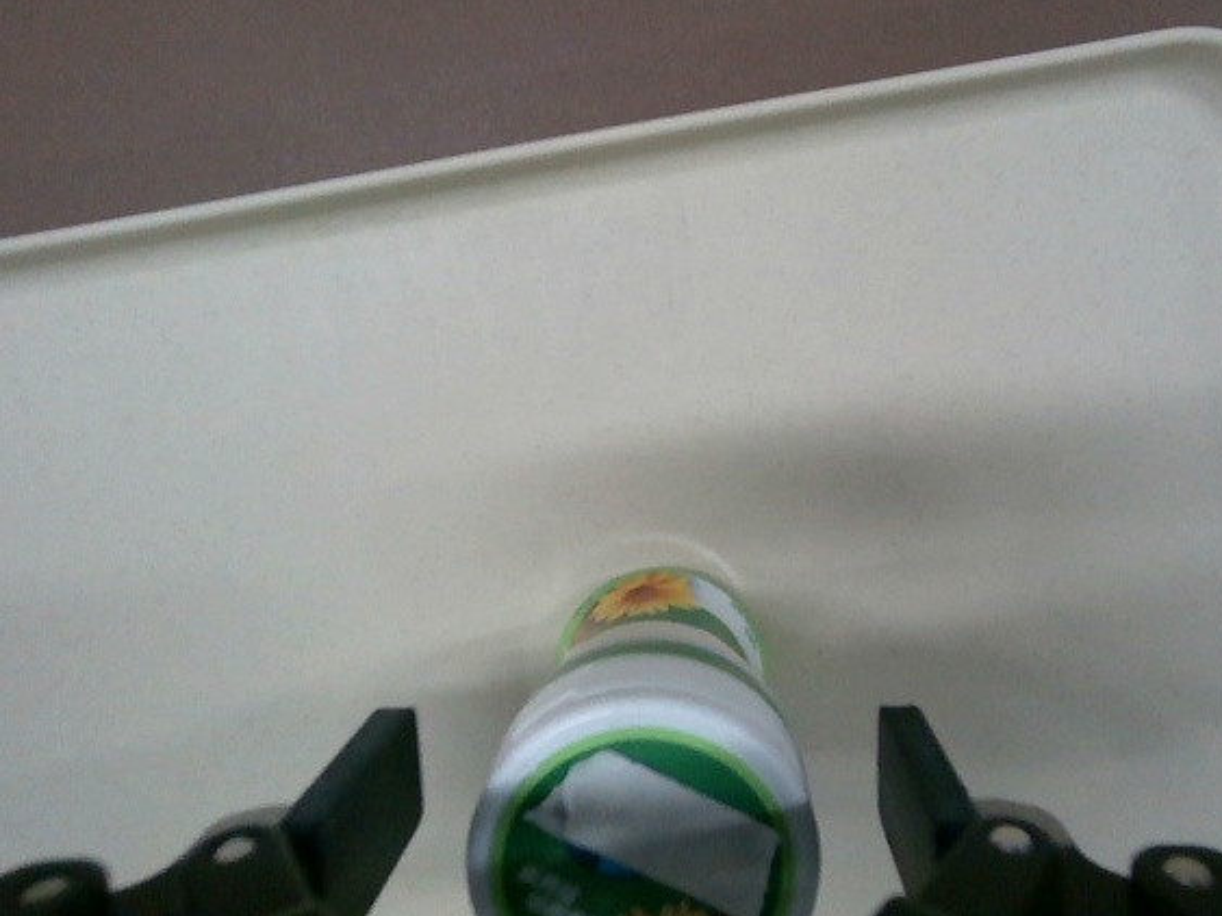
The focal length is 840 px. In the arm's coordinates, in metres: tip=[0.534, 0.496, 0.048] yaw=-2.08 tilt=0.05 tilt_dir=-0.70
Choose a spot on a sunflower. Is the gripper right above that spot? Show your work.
Sunflower: pixel (654, 591)
Going straight down, the gripper lands at: (652, 718)
Error right in the picture ≈ -0.001 m
Error up in the picture ≈ 0.016 m
Picture right, in the arm's axes = (cos(yaw), sin(yaw)) = (cos(-2.08), sin(-2.08)) = (-0.487, -0.873)
Picture up, in the arm's axes = (-sin(yaw), cos(yaw)) = (0.873, -0.487)
Move = error right · picture right + error up · picture up = -0.001 · (-0.487, -0.873) + 0.016 · (0.873, -0.487) = (0.014, -0.007) m
Goal = tip + move = (0.534, 0.496) + (0.014, -0.007) = (0.548, 0.489) m
Length of the move = √(0.014² + (-0.007)²) = 0.016 m
Lined up (within 0.02 m)? 0.016 < 0.02, so yes
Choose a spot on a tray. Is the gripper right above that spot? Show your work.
Tray: pixel (966, 352)
Going straight down, the gripper lands at: (652, 718)
Error right in the picture ≈ 0.076 m
Error up in the picture ≈ 0.067 m
Picture right, in the arm's axes = (cos(yaw), sin(yaw)) = (cos(-2.08), sin(-2.08)) = (-0.487, -0.873)
Picture up, in the arm's axes = (-sin(yaw), cos(yaw)) = (0.873, -0.487)
Move = error right · picture right + error up · picture up = 0.076 · (-0.487, -0.873) + 0.067 · (0.873, -0.487) = (0.021, -0.099) m
Goal = tip + move = (0.534, 0.496) + (0.021, -0.099) = (0.555, 0.397) m
Length of the move = √(0.021² + (-0.099)²) = 0.101 m
Lined up (within 0.02 m)? 0.101 ≥ 0.02, so no
